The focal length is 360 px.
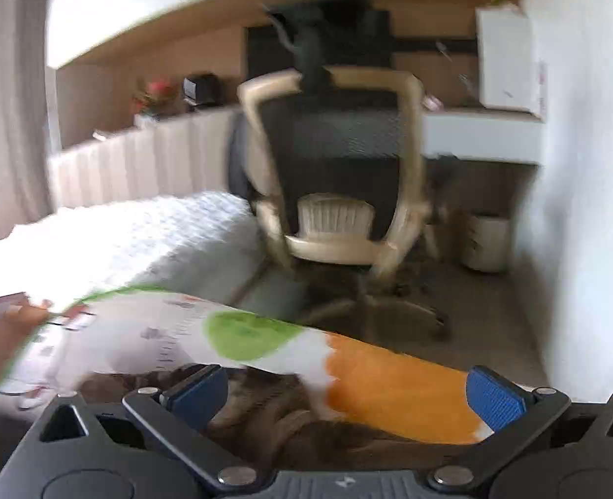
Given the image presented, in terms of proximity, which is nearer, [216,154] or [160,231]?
[160,231]

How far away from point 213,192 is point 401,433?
1.30 meters

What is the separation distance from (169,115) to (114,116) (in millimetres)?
658

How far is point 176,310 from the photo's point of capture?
48.9 cm

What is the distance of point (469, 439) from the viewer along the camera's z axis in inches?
10.32

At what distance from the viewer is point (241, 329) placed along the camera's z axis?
0.45 m

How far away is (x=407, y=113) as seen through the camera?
80.0 cm

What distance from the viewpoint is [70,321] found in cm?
51.5

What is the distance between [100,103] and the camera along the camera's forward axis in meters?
1.96

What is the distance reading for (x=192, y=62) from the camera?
1.82 metres

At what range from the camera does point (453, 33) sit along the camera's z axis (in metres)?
1.44

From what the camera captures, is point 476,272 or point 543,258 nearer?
point 543,258

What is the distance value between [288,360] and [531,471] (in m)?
0.36

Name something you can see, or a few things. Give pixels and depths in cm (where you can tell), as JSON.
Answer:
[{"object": "brown garment", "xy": [287, 421]}, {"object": "white quilted bedcover", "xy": [144, 239], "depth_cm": 98.1}, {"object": "beige-framed office chair", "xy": [341, 184], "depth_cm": 96.4}, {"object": "desk", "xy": [479, 135], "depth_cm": 114.1}, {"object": "small white bin", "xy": [486, 240], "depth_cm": 157.5}, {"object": "printed mat", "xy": [390, 386], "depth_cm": 33.6}]

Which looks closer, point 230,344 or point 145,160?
point 230,344

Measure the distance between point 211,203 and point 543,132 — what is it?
1205mm

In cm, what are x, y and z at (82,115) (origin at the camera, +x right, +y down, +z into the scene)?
(-139.9, -85.0, 187.4)

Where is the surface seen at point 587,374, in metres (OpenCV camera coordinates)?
(0.726, 0.313, 0.714)
